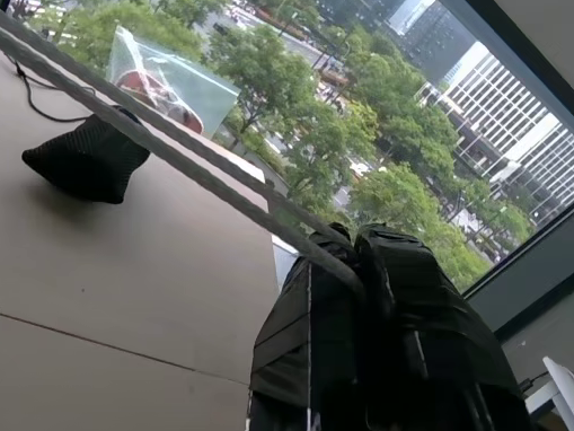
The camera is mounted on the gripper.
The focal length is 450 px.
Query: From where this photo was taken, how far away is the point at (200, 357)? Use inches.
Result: About 15.5 in.
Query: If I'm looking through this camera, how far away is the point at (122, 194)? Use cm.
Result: About 47.6 cm from the camera.
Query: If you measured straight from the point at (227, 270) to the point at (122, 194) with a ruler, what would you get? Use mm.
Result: They're about 139 mm apart.
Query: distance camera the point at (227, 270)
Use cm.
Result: I'd estimate 51.0 cm.
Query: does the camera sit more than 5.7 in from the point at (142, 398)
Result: yes
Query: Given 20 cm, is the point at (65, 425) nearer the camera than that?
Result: no
